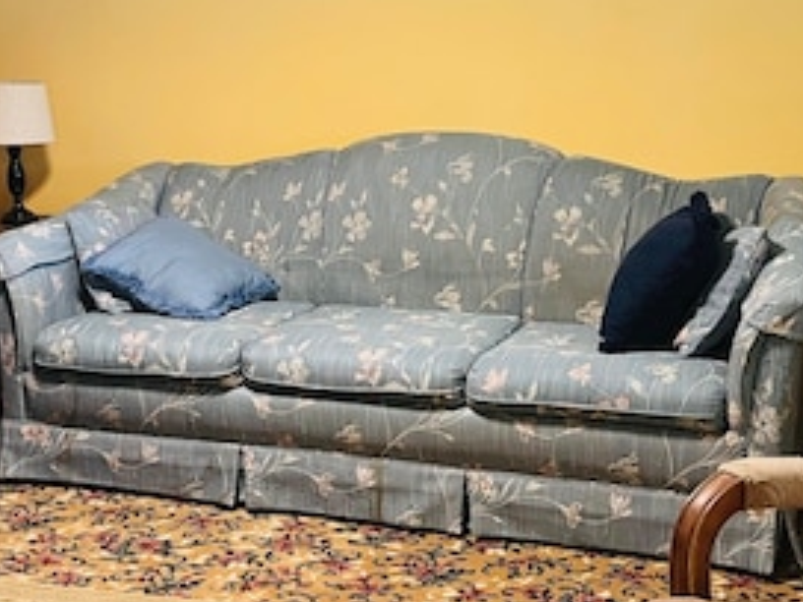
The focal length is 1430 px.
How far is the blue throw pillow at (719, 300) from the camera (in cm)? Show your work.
Opposite edges: (759, 227), (694, 358)
Real size ≈ 36.6 cm
Size in pixels = sqrt((759 - 694)^2 + (358 - 227)^2) = 146 px
Depth = focal length * real size / size in pixels = 1430 * 36.6 / 146 = 358.5 cm
